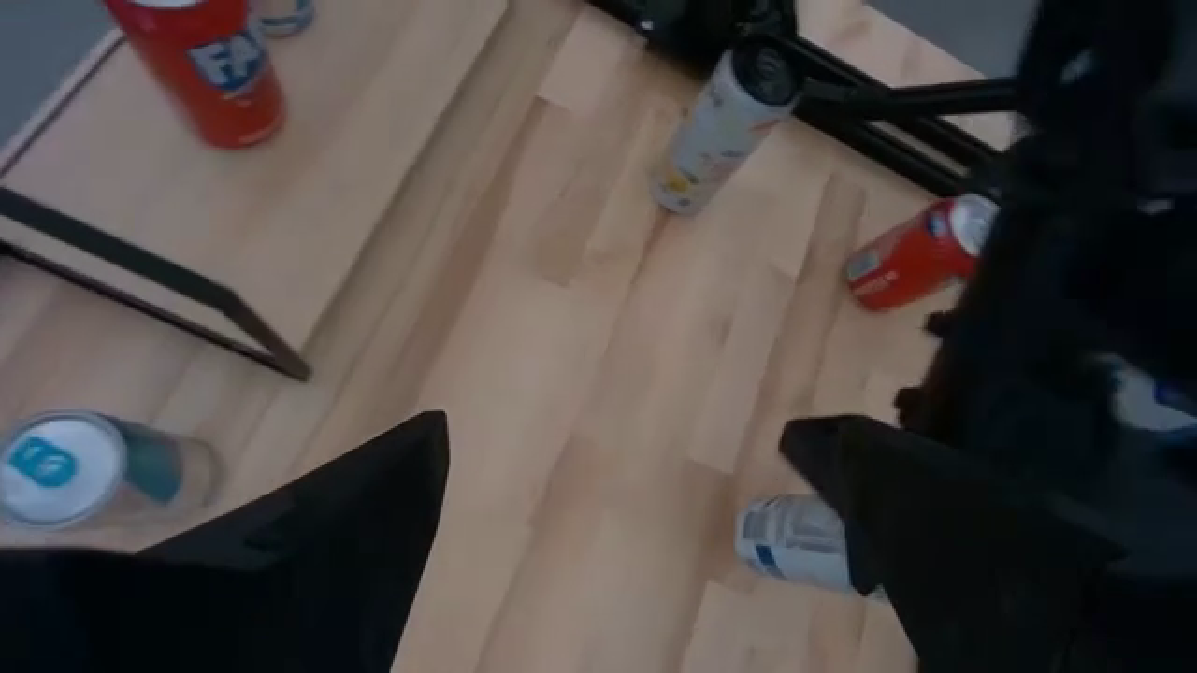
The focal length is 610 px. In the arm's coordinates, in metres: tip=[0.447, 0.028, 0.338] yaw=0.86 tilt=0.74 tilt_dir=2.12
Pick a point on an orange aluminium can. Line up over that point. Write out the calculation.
Orange aluminium can: pixel (924, 253)
Spot straight below the gripper: (486, 530)
Offset right in the picture ≈ 0.312 m
Offset up in the picture ≈ 0.204 m
Picture right, in the arm's axes = (cos(yaw), sin(yaw)) = (cos(0.86), sin(0.86)) = (0.652, 0.758)
Picture up, in the arm's axes = (-sin(yaw), cos(yaw)) = (-0.758, 0.652)
Move = offset right × picture right + offset up × picture up = 0.312 × (0.652, 0.758) + 0.204 × (-0.758, 0.652) = (0.049, 0.370) m
Target = tip + move = (0.447, 0.028) + (0.049, 0.370) = (0.496, 0.398) m
Length of the move = √(0.049² + 0.370²) = 0.373 m
Lined up already (within 0.02 m)? 0.373 ≥ 0.02, so no
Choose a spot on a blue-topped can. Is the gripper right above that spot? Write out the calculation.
Blue-topped can: pixel (98, 470)
Spot straight below the gripper: (486, 530)
Offset right in the picture ≈ -0.180 m
Offset up in the picture ≈ 0.016 m
Picture right, in the arm's axes = (cos(yaw), sin(yaw)) = (cos(0.86), sin(0.86)) = (0.652, 0.758)
Picture up, in the arm's axes = (-sin(yaw), cos(yaw)) = (-0.758, 0.652)
Move = offset right × picture right + offset up × picture up = -0.180 × (0.652, 0.758) + 0.016 × (-0.758, 0.652) = (-0.129, -0.126) m
Target = tip + move = (0.447, 0.028) + (-0.129, -0.126) = (0.318, -0.098) m
Length of the move = √((-0.129)² + (-0.126)²) = 0.180 m
Lined up (within 0.02 m)? 0.180 ≥ 0.02, so no
